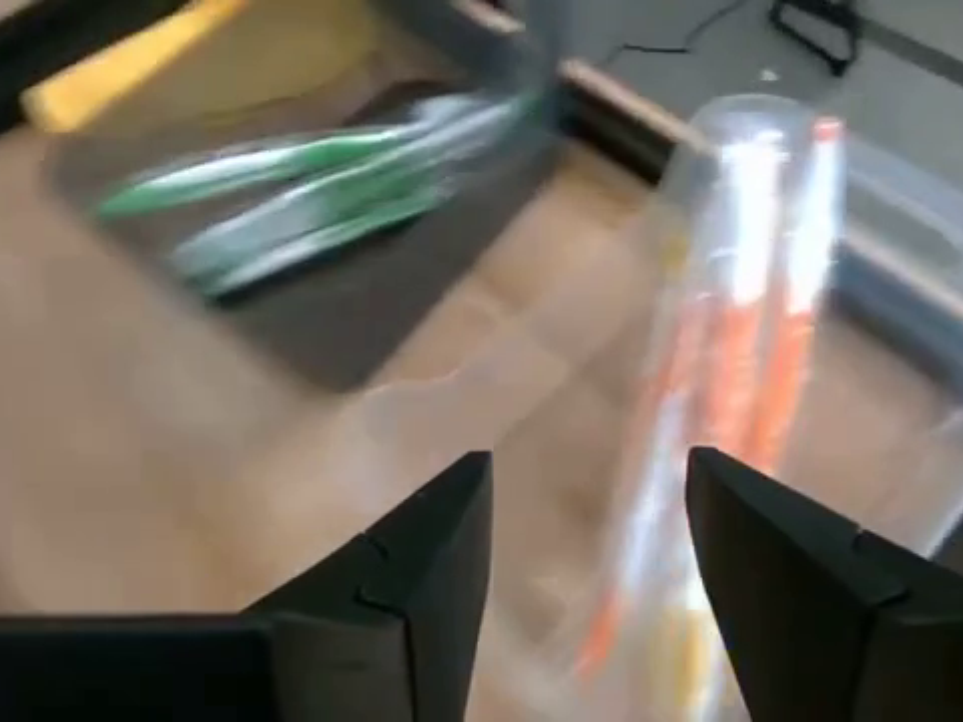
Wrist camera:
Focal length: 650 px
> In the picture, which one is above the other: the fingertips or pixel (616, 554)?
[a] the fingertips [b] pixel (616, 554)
[a] the fingertips
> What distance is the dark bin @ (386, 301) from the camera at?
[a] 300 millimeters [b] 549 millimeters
[a] 300 millimeters
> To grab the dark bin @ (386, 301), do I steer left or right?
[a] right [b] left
[b] left
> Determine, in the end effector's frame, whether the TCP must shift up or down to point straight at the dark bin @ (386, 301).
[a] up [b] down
[b] down
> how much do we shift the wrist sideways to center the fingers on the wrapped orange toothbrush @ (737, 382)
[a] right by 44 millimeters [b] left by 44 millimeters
[a] right by 44 millimeters
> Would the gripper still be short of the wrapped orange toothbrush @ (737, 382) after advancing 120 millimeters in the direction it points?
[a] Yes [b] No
[b] No
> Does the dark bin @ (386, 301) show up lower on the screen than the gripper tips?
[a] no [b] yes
[a] no
